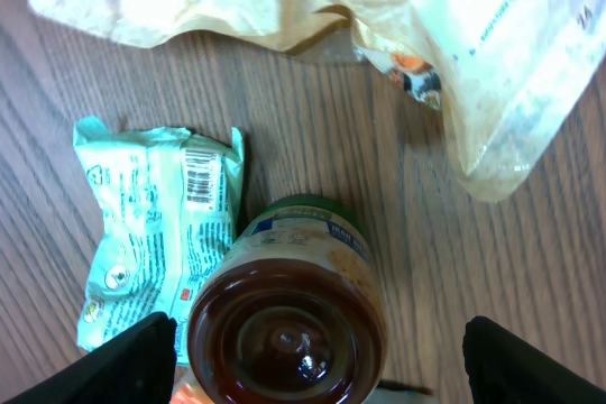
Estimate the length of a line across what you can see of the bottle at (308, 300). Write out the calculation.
Physical size ≈ 5.7 cm
Edges: (196, 300), (378, 300)
Size in the image = 378 - 196 = 182 px
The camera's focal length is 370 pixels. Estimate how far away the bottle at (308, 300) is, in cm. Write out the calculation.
Distance from the camera = focal length × physical size / size in the image = 370 × 5.7 / 182 = 11.6 cm
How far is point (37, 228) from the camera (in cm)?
19.9
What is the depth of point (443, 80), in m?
0.125
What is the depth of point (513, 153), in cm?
12.8
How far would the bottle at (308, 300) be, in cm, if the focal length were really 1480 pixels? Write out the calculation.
Distance from the camera = focal length × physical size / size in the image = 1480 × 5.7 / 182 = 46.4 cm
